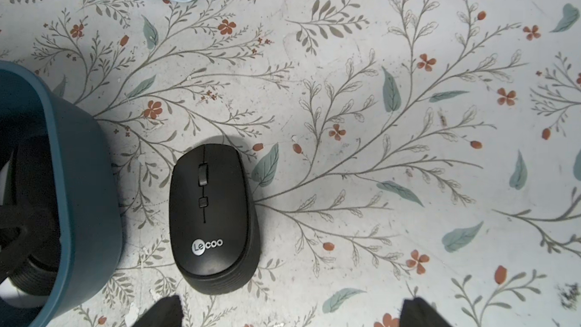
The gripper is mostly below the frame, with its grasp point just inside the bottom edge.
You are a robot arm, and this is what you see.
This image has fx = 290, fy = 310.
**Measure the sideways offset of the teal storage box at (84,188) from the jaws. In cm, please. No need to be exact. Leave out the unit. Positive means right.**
-13

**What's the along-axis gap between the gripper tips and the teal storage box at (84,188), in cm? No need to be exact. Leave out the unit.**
9

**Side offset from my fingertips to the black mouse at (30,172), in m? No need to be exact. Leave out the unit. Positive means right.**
-0.18

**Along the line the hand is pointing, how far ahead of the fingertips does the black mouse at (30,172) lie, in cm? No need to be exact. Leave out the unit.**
10

